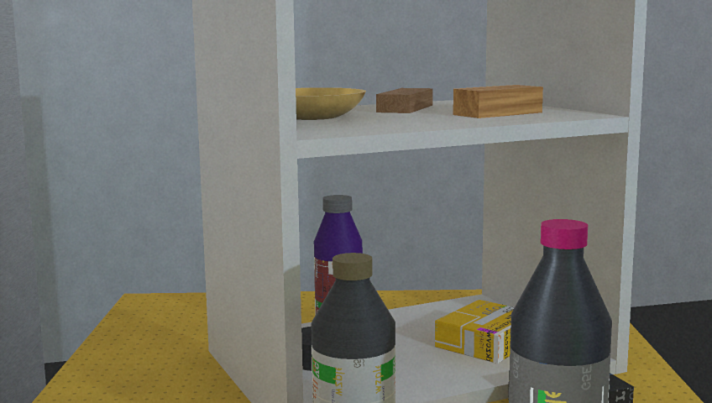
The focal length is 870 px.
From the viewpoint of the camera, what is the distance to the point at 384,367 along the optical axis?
650 mm

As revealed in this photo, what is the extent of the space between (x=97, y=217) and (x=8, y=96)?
1.795 m

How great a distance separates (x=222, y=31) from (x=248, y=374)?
0.311 metres

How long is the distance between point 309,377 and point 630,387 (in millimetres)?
290

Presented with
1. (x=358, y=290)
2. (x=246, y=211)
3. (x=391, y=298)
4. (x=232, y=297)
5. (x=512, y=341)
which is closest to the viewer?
(x=512, y=341)

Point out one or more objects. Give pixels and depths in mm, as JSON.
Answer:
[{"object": "bowl", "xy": [326, 103], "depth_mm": 789}, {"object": "box", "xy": [476, 331], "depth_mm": 861}, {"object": "block", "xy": [404, 100], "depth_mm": 861}, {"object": "bottle", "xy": [560, 326], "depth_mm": 554}]

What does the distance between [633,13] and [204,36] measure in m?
0.397

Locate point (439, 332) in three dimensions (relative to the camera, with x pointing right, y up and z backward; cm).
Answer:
(8.5, -13.4, -89.0)

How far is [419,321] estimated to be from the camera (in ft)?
3.192

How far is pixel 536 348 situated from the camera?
561 millimetres

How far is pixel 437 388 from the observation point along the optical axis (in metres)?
0.797

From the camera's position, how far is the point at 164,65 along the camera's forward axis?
108.44 inches

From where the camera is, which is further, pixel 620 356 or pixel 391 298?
pixel 391 298

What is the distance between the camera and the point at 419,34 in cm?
292.9

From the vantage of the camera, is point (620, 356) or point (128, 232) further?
point (128, 232)

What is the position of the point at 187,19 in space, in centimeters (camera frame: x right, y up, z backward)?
(-52.9, 57.1, -274.4)

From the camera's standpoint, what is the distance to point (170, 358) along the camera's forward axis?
91.1cm

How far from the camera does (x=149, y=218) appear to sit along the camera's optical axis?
111.64 inches
